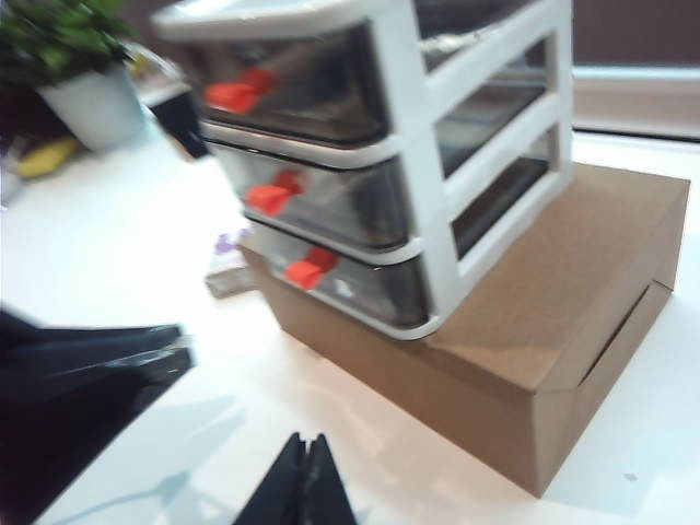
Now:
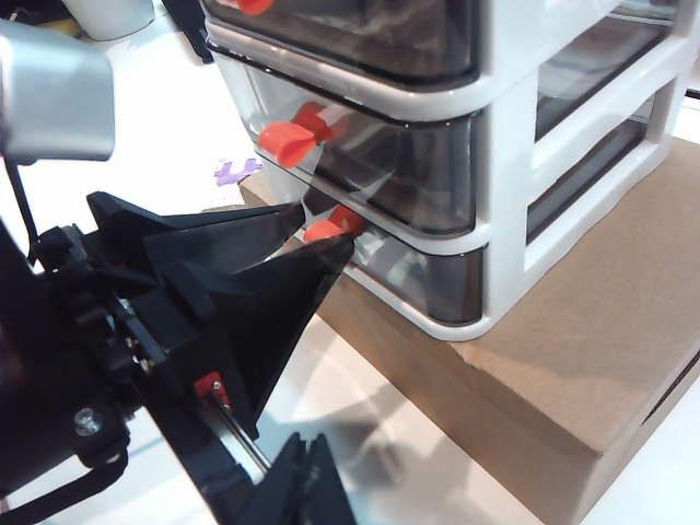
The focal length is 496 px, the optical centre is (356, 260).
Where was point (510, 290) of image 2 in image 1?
[451, 291]
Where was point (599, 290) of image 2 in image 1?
[525, 281]
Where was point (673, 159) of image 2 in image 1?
[577, 180]
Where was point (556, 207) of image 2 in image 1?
[484, 225]
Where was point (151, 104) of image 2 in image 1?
[150, 198]
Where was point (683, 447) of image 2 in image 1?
[628, 410]
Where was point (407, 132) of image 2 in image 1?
[349, 179]
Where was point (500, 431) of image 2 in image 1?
[467, 405]
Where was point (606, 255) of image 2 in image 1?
[528, 256]
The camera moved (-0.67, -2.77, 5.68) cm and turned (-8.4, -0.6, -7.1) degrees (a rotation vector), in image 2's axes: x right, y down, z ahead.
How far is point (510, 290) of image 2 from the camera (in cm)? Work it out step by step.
Match in image 1: (451, 291)
Lens distortion: small
Corrected for the turn = (451, 291) rotated by (8.4, 0.6, 7.1) degrees = (456, 230)
Shift in y = 230 − 290 = -60 px
Pixels from centre = 230 − 260 = -30 px
Depth = (focal length × move down − pixels from centre × move ahead) / shift = (496 × (-2.77) − (-30) × 5.68) / (-60) = (-1373.92 − (-170.4)) / (-60) = -1203.52 / (-60) = 20.1 cm
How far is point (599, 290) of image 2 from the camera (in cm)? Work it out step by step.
Match in image 1: (525, 281)
Lens distortion: small
Corrected for the turn = (525, 281) rotated by (8.4, 0.6, 7.1) degrees = (532, 229)
Shift in x = 532 − 599 = -67 px
Pixels from centre = 532 − 356 = 176 px
Depth = (focal length × move right − pixels from centre × move ahead) / shift = (496 × (-0.67) − 176 × 5.68) / (-67) = (-332.32 − 999.68) / (-67) = -1332 / (-67) = 19.9 cm
